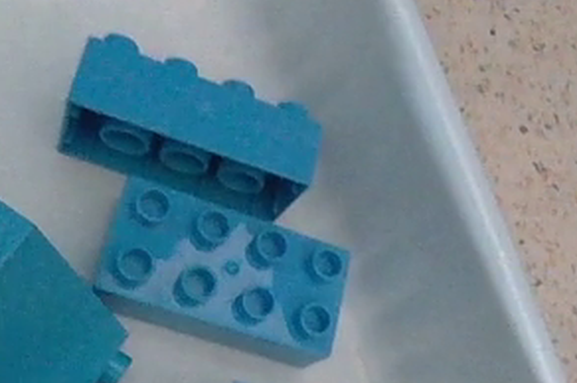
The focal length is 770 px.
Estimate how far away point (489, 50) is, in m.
0.288
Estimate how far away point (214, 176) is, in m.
0.210
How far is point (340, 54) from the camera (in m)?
0.209
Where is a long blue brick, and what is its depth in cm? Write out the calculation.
Location: (216, 273)
Endpoints: (107, 236), (339, 314)
Span in the image = sqrt((339 - 107)**2 + (314 - 236)**2) = 245 px
Real span ~ 6.2 cm
Distance = focal length * real span / span in the image = 770 * 6.2 / 245 = 19.5 cm
